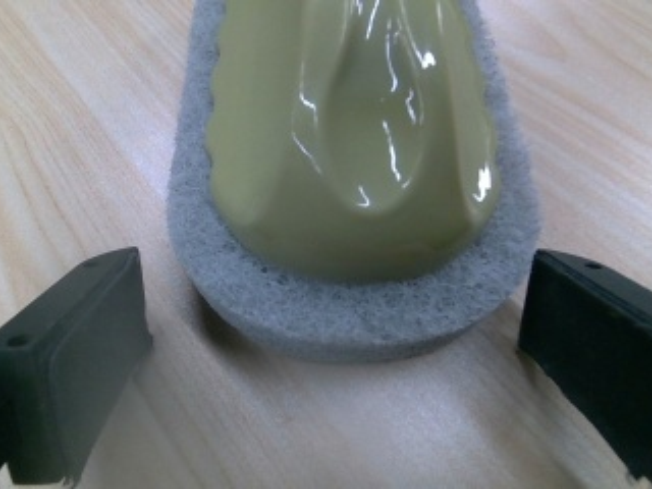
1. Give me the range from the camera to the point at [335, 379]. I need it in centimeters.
9.7 cm
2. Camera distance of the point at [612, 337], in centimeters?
6.9 cm
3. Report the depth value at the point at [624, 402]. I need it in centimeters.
6.8 cm
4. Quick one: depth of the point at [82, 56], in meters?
0.140 m
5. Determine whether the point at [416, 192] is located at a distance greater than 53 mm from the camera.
yes
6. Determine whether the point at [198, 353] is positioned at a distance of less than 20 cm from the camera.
yes
